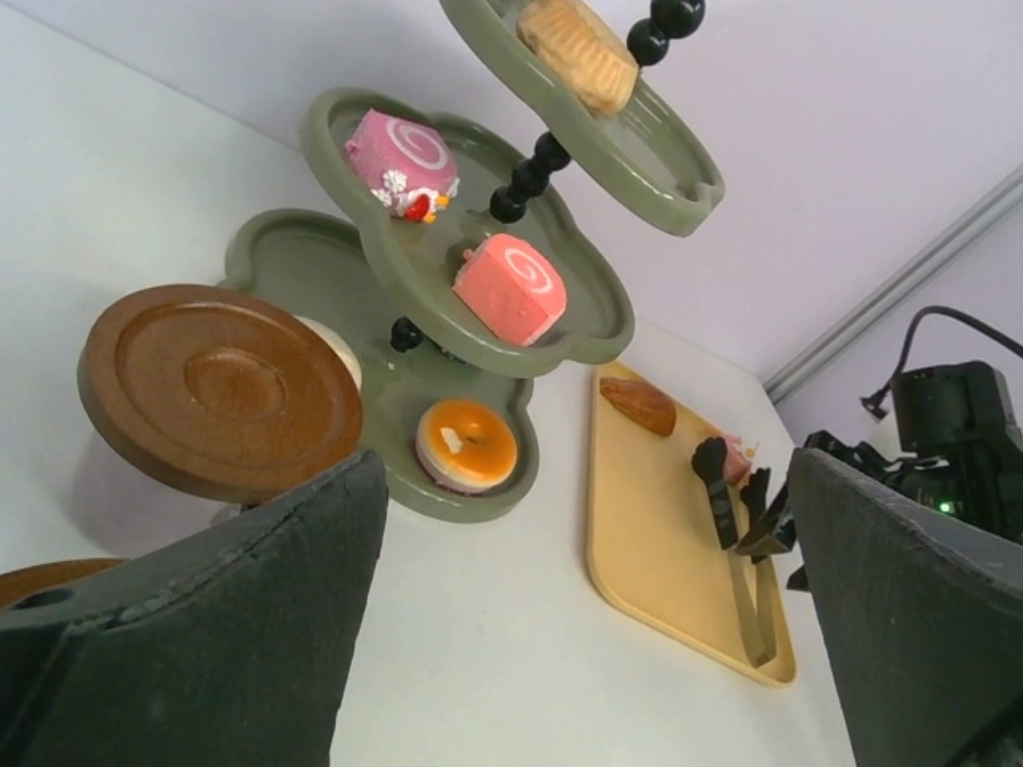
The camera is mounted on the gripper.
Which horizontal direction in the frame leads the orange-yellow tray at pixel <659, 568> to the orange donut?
left

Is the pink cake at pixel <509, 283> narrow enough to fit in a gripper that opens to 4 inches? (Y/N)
Y

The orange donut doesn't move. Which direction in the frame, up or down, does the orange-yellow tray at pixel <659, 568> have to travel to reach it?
up

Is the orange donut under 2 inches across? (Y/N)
N

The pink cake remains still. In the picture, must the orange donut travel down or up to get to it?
up

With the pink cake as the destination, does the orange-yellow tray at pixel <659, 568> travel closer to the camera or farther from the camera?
closer

